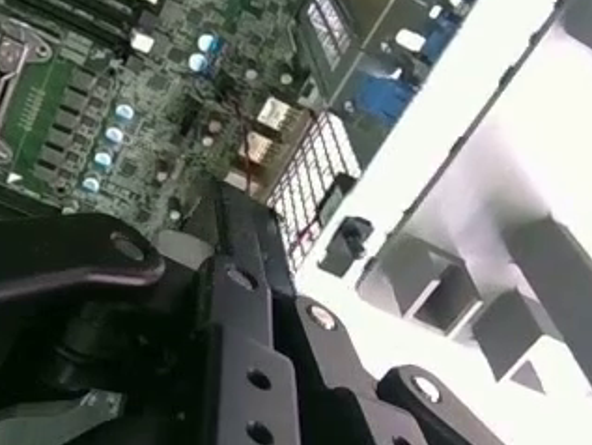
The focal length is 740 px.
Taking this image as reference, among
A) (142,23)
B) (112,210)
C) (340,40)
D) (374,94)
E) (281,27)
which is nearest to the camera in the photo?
(374,94)

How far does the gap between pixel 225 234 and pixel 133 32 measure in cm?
19.4

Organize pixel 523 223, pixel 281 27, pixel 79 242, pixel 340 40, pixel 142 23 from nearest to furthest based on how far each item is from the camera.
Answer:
pixel 79 242
pixel 340 40
pixel 142 23
pixel 281 27
pixel 523 223

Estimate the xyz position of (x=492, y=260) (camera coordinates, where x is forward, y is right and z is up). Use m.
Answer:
(0.419, 0.104, -0.021)

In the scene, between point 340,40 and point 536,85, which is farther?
point 536,85

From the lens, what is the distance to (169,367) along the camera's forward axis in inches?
4.34

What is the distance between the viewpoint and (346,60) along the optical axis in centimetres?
24.0

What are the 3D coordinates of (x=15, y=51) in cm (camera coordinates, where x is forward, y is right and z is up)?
(32.1, -12.5, 7.7)

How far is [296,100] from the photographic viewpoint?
337 mm

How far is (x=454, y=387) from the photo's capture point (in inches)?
18.44

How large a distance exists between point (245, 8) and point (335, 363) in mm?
241

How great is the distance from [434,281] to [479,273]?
5.4 cm

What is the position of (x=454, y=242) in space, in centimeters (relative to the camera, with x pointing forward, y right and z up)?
(41.2, 8.3, -1.1)

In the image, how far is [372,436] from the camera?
0.10 metres

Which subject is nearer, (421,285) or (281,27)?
(281,27)

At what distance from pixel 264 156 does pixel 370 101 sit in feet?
0.41

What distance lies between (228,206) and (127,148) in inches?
8.19

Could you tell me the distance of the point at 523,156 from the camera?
39.1cm

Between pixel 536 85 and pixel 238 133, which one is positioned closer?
pixel 238 133

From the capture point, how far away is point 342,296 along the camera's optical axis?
42.6 cm

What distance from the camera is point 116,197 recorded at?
364mm

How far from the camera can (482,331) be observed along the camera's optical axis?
1.426 ft

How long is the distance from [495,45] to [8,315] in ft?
0.46
